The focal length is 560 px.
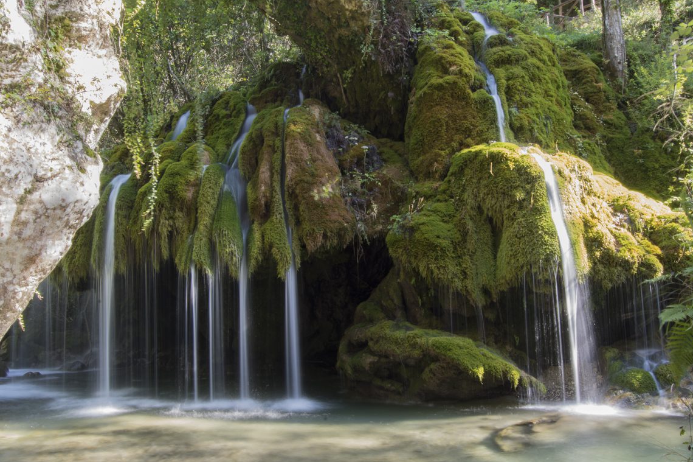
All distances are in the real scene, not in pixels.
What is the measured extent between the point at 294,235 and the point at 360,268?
2.68m

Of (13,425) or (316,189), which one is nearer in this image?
(13,425)

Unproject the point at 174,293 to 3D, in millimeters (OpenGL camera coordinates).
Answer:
(-3513, -1282, -11488)

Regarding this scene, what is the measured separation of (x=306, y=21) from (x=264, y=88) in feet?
7.64

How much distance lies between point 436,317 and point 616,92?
748cm

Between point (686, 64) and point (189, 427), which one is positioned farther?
point (189, 427)

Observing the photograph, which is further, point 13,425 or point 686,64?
point 13,425

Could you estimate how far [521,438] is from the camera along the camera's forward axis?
5.84m

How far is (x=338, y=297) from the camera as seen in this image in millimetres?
11363

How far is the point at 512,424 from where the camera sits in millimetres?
6376

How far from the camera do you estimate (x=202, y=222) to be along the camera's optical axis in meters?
8.74

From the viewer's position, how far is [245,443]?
238 inches

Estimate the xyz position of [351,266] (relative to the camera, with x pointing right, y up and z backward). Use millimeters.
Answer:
(103, -713, -11126)

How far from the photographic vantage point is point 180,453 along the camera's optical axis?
5.72m

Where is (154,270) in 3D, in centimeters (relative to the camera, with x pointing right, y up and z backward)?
(-324, -67, -945)

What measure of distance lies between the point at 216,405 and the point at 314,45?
698 centimetres

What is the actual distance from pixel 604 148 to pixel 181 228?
7.97 metres

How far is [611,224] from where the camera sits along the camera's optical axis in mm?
8109

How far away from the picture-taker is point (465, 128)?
30.9 feet

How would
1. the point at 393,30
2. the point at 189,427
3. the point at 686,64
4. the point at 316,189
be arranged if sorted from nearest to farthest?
the point at 686,64 < the point at 189,427 < the point at 316,189 < the point at 393,30

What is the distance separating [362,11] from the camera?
10.4 m

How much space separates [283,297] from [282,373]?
1470mm

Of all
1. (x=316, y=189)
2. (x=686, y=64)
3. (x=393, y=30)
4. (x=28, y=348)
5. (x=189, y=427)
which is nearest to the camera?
(x=686, y=64)
